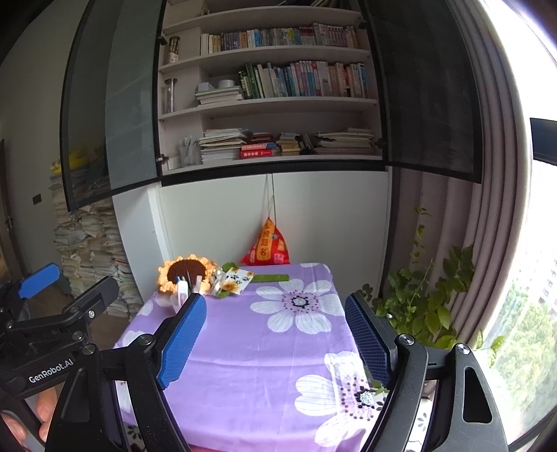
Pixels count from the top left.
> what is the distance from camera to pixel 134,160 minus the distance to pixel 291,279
roughly 122mm
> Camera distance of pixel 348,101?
roughly 808mm
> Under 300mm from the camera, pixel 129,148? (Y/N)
N
